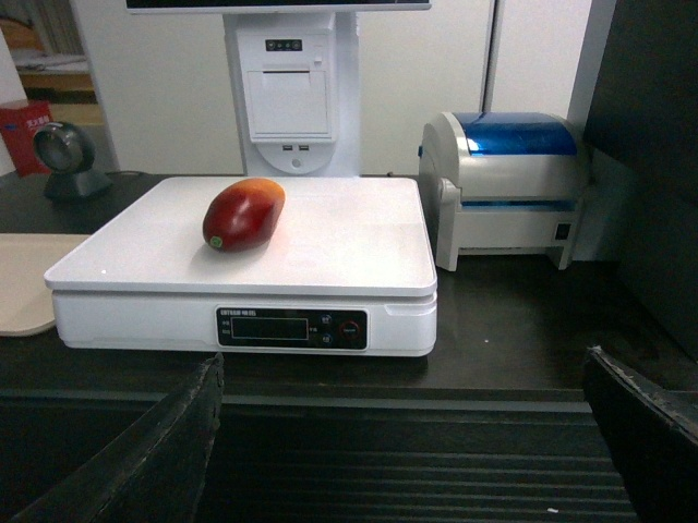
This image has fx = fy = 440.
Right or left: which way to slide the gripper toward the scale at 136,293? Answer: Aligning the TCP with the scale at 136,293 requires a shift to the left.
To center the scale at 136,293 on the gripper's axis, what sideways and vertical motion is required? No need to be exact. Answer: The sideways and vertical offset from the gripper's axis to the scale at 136,293 is 21 centimeters to the left and 14 centimeters down.
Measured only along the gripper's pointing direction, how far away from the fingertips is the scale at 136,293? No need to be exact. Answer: The forward offset of the scale at 136,293 from the gripper's fingertips along the gripper's axis is 25 centimeters.
